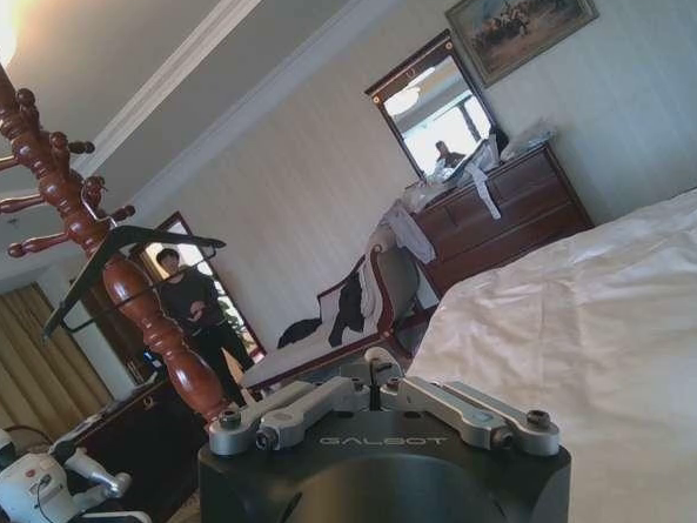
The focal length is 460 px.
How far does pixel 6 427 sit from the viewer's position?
4.201 metres

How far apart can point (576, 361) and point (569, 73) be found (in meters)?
2.886

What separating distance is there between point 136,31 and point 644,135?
3.254 meters

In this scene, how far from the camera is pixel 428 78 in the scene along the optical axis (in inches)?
135.35

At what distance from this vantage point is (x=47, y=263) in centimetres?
458.1

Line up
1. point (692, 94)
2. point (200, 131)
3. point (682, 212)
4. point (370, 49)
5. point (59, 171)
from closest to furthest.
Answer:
point (59, 171), point (682, 212), point (692, 94), point (370, 49), point (200, 131)

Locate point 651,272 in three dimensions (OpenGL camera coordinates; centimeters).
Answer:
(70.0, -2.4, -106.2)

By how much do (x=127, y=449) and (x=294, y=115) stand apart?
112.16 inches

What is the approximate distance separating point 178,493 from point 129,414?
2.110ft

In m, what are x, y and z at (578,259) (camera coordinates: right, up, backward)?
(0.698, 0.007, -1.397)

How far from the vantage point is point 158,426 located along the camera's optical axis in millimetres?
3255

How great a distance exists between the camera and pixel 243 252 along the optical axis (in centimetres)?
460.5

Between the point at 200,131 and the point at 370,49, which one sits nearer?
the point at 370,49

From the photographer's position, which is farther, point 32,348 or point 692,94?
point 32,348

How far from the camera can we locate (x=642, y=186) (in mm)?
3154

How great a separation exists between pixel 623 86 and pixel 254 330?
384.3 centimetres

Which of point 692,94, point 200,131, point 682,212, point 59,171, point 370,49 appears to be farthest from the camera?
point 200,131

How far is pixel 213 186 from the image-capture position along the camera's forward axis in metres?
4.498

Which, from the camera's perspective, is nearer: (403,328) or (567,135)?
(567,135)

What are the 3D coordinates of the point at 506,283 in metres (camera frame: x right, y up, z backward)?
(0.537, -0.076, -1.576)

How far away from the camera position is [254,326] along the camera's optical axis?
483.3 centimetres

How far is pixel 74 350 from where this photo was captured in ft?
16.809

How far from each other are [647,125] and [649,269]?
251.9 cm
